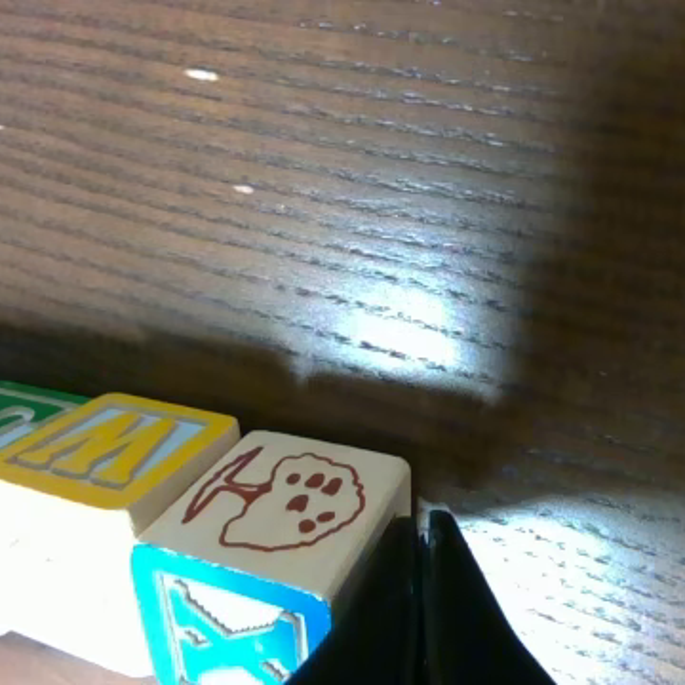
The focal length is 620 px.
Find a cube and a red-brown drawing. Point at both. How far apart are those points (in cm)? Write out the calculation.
Cube: at (75, 488), depth ≈ 8.8 cm
Red-brown drawing: at (303, 505), depth ≈ 9.0 cm
Offset across the image ≈ 3.3 cm
Depth offset = 9.0 - 8.8 = 0.2 cm
Distance = √(offset across the image² + depth offset²) = √(3.3² + 0.2²) = 3.3 cm
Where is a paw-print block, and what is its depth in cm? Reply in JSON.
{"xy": [252, 552], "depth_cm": 8.2}
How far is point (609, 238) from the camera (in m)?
0.082
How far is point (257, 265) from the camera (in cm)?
9.9
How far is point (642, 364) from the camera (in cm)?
8.5
